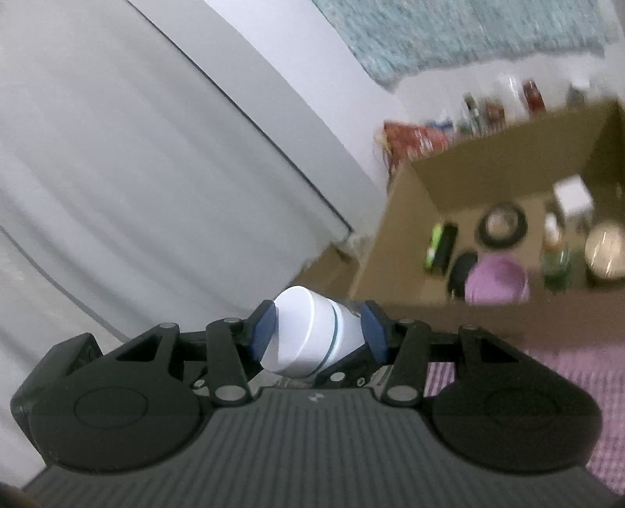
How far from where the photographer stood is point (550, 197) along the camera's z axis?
280mm

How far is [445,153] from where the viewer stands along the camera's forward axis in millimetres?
330

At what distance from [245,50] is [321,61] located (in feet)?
1.10

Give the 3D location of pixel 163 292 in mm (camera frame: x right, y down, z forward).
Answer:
(-564, 196, 961)

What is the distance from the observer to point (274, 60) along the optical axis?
0.88 metres

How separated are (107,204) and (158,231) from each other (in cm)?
22.7

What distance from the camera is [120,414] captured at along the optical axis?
0.136 feet

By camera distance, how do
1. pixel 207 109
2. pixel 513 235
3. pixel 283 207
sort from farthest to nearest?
pixel 283 207
pixel 207 109
pixel 513 235

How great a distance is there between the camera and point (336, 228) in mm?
1429

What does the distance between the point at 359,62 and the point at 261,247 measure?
39.21 inches

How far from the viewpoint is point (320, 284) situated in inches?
50.27

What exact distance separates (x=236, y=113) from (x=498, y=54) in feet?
3.90

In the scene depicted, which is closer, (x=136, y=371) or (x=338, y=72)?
(x=136, y=371)

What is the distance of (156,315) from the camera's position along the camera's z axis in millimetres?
935

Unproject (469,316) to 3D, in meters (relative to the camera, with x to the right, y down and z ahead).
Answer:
(0.118, 0.058, 0.195)

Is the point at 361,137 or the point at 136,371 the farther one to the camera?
the point at 361,137

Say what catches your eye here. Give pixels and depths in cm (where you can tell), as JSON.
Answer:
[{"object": "tape roll", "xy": [503, 227], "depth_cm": 31.3}, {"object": "gold round lid", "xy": [606, 254]}, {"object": "green dropper bottle", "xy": [556, 262], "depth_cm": 18.0}, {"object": "white block", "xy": [572, 197]}, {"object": "pink bowl", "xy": [497, 281], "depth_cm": 27.9}]

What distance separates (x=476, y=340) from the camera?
7.4cm
